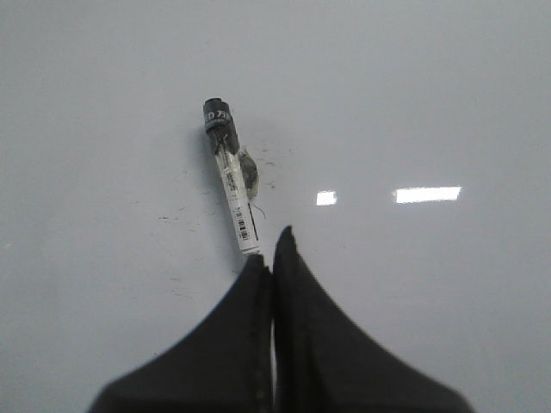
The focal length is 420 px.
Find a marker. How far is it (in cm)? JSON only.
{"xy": [219, 120], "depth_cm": 29.9}
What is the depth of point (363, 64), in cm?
33.4
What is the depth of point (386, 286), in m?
0.314
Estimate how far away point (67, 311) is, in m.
0.315
